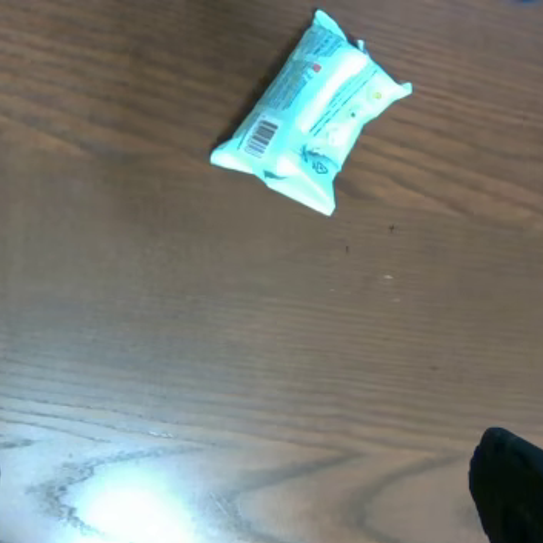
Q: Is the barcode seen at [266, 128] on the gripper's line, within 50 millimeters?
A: yes
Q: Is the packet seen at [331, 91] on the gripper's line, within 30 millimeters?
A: no
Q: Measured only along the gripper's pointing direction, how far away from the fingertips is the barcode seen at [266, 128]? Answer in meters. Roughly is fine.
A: 0.25 meters in the pointing direction.
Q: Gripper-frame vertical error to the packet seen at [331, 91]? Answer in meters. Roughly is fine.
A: Move the gripper 0.04 meters up.
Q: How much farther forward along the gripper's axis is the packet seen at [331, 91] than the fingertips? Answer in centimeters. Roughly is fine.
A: Approximately 27 centimeters.
